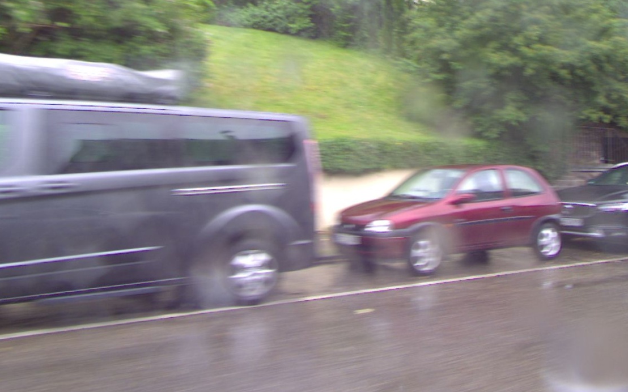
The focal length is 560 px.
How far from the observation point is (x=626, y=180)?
10.1 meters

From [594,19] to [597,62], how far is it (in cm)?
97

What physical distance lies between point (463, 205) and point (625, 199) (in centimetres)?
332

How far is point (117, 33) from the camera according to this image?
402 inches

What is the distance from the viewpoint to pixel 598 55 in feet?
38.1

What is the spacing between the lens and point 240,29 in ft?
73.7

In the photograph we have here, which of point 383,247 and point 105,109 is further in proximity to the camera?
point 383,247

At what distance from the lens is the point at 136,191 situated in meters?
5.10

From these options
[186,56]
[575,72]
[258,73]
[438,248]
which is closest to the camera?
[438,248]

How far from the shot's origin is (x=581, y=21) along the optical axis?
1311cm

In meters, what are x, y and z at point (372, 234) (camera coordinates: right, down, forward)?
(0.76, 0.48, 7.37)

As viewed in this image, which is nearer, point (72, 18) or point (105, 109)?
point (105, 109)

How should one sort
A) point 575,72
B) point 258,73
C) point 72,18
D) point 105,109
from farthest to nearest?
1. point 258,73
2. point 575,72
3. point 72,18
4. point 105,109

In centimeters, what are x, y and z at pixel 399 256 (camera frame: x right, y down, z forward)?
(109, 74, 727)

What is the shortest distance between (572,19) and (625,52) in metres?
1.60

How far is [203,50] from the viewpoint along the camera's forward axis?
36.8 feet

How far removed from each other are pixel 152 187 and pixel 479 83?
920cm

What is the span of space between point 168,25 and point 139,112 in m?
4.61

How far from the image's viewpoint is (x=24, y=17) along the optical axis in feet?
28.4

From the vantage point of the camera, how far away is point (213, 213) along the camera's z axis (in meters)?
5.50

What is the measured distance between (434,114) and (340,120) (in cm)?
335

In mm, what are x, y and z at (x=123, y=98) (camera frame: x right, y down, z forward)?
(-1916, -940, 5516)

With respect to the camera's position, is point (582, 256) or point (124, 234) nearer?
point (124, 234)
